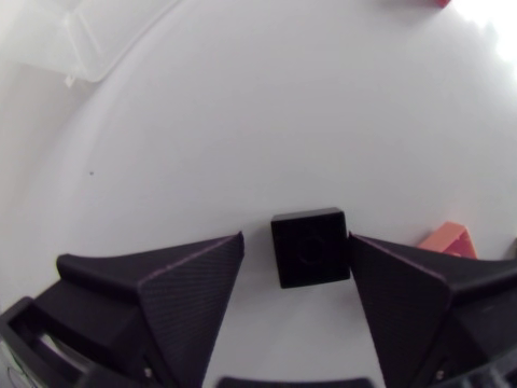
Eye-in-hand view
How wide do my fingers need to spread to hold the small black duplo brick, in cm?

3.2 cm.

